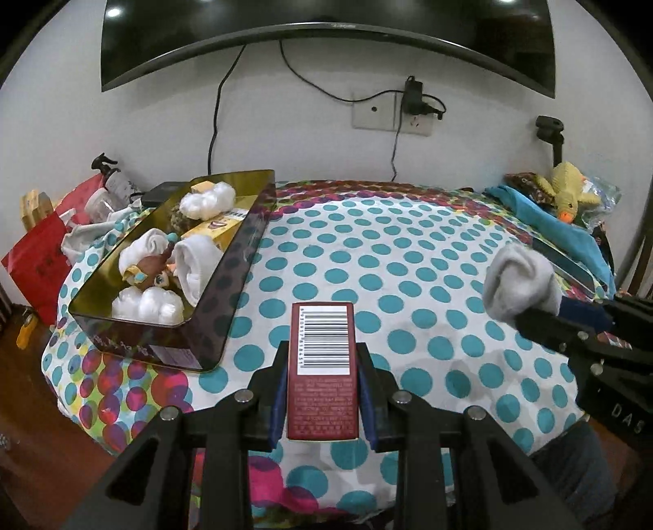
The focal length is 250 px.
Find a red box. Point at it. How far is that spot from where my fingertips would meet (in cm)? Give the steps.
Where the fingertips would meet: at (321, 346), depth ≈ 13.1 cm
Red box: at (323, 398), depth ≈ 9.1 cm
Ahead = object depth - fingertip depth = 9.1 - 13.1 = -4.0 cm
Right of the fingertips ≈ 0.1 cm
Down from the fingertips ≈ 1.1 cm
Straight-line distance = sqrt(ahead^2 + right^2 + down^2) = sqrt((-4.0)^2 + 0.1^2 + 1.1^2) = 4.1 cm
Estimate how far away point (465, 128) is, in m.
0.41
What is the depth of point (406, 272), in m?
0.26
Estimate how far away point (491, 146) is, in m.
0.42
